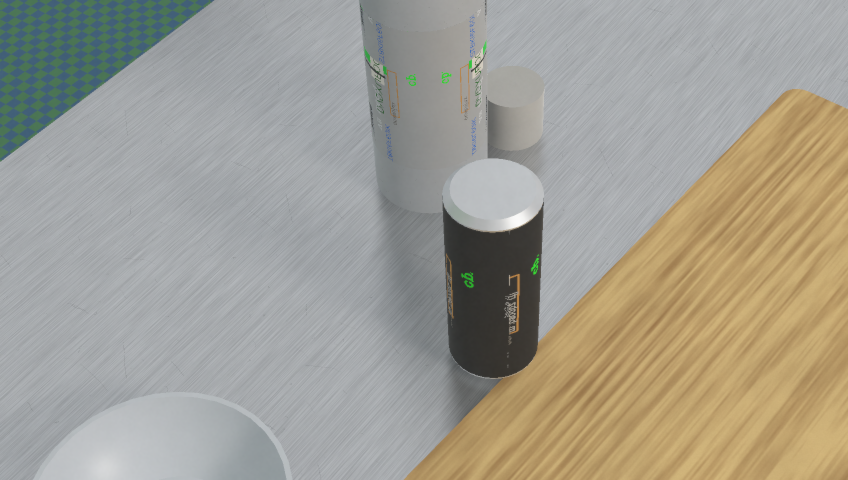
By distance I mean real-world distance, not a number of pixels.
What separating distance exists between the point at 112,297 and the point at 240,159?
0.461 ft

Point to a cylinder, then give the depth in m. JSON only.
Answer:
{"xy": [514, 107], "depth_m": 0.830}

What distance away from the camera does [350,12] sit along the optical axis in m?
0.973

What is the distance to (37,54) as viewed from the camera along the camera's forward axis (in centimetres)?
229.6

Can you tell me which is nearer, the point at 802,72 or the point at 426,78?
the point at 426,78

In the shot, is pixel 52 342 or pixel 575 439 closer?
pixel 575 439

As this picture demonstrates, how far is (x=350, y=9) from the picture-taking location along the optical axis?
975 mm

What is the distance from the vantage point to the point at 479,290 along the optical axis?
0.666 meters

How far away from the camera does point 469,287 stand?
2.191 ft

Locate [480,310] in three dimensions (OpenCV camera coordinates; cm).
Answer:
(3.1, 3.8, 67.8)

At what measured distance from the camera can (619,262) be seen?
784 mm

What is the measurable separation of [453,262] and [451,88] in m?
0.132

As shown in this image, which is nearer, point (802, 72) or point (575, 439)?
point (575, 439)

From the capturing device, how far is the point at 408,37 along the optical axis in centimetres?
71.5

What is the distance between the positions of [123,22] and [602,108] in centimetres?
165.3

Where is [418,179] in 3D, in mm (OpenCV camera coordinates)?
(-4, -39, 800)

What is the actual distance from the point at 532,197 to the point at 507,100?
20.8 centimetres

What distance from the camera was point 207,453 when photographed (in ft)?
2.251
